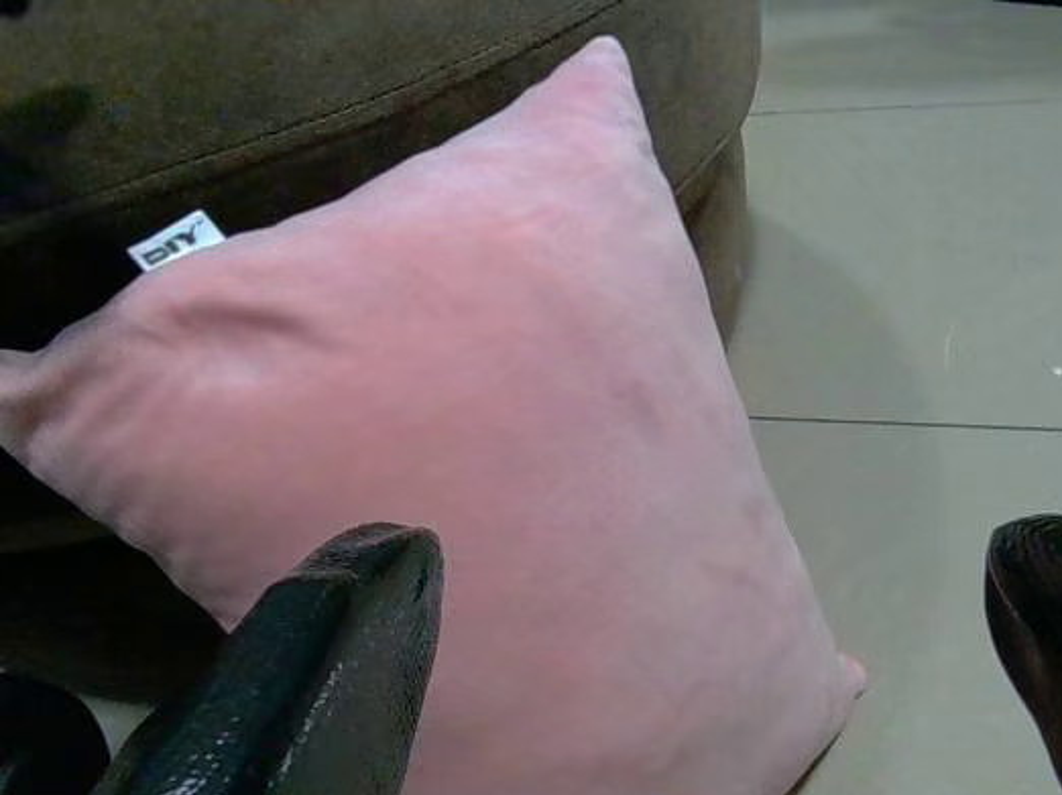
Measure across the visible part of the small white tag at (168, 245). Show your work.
Actual size: about 2.9 cm
Edges: (138, 261), (214, 223)
Size in pixels = sqrt((214 - 138)^2 + (261 - 223)^2) = 85 px
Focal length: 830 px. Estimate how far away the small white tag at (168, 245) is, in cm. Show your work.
Distance = focal length * actual size / size in pixels = 830 * 2.9 / 85 = 28.3 cm
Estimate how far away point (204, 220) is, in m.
0.298
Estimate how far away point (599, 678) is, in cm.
31.8
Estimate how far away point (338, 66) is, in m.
0.330
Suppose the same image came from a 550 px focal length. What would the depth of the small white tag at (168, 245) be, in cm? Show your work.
Distance = focal length * actual size / size in pixels = 550 * 2.9 / 85 = 18.8 cm
